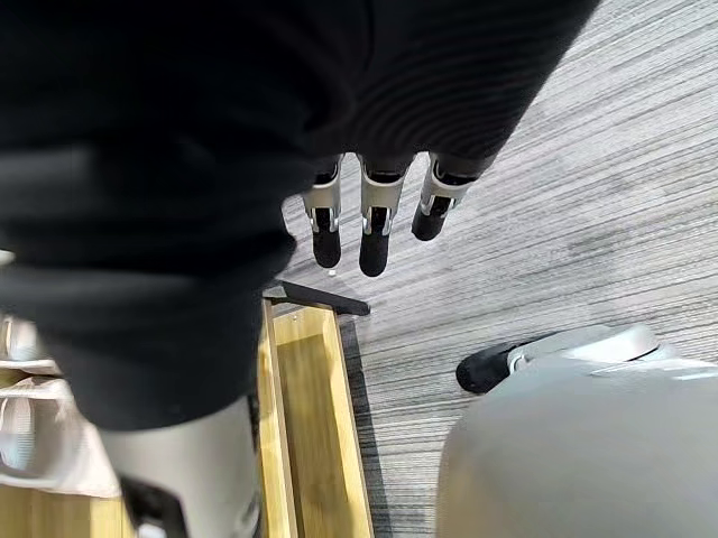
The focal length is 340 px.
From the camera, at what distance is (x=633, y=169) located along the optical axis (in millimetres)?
487

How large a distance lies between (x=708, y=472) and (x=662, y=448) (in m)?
0.012

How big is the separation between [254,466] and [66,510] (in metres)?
0.417

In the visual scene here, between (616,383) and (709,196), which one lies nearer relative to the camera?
(616,383)

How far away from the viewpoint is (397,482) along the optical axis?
0.595m

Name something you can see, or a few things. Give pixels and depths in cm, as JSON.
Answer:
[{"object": "floor", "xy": [539, 168], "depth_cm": 54.6}]

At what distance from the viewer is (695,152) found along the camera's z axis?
0.455m

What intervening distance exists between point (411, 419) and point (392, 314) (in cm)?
18.9

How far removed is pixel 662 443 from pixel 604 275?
1.603 feet

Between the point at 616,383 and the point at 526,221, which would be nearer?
the point at 616,383

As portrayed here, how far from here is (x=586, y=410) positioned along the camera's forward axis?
0.117m

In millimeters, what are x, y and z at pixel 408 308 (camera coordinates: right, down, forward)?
(109, 52, 624)

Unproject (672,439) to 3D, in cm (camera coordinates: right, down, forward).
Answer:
(8.8, 4.3, 9.0)

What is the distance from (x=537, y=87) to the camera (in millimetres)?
69

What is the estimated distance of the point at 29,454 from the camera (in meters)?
0.299

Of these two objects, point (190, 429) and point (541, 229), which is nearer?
point (190, 429)

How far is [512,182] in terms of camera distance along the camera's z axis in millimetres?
565

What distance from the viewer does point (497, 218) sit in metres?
0.567
